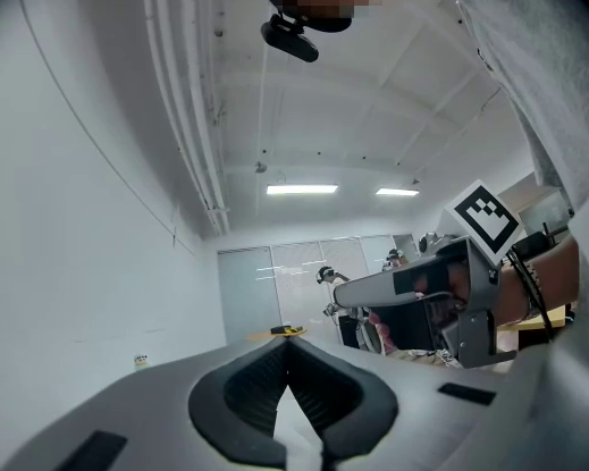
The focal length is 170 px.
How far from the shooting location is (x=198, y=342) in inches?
73.44

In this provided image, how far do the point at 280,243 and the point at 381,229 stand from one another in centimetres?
283.1

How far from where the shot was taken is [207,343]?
2158mm

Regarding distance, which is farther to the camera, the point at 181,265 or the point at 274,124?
the point at 274,124

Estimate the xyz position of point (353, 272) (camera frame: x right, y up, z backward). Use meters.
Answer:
(1.358, -0.841, -3.752)

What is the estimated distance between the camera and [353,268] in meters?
3.801

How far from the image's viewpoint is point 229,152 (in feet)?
9.328

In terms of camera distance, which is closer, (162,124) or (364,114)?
(162,124)

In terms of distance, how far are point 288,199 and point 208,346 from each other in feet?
11.128

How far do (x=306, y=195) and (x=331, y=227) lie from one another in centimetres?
95.9

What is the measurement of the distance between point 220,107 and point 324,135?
180.0cm

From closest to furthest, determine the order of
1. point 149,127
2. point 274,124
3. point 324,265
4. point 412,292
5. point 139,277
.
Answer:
point 412,292, point 139,277, point 149,127, point 274,124, point 324,265

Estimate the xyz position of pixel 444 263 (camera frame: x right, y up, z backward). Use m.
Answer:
(0.131, -0.021, -0.122)

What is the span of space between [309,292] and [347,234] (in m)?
1.737

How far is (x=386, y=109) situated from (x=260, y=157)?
243.7 centimetres

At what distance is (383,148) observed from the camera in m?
3.375

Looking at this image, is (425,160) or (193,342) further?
(425,160)

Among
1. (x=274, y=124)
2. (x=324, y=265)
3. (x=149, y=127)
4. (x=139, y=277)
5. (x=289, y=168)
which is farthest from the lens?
(x=324, y=265)

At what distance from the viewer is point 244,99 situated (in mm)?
2086

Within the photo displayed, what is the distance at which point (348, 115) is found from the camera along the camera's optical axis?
2.617 metres

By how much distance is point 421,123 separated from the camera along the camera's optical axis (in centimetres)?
276.7

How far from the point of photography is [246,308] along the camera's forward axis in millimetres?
2937

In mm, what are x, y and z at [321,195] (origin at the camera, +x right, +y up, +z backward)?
(657, 965, -4108)
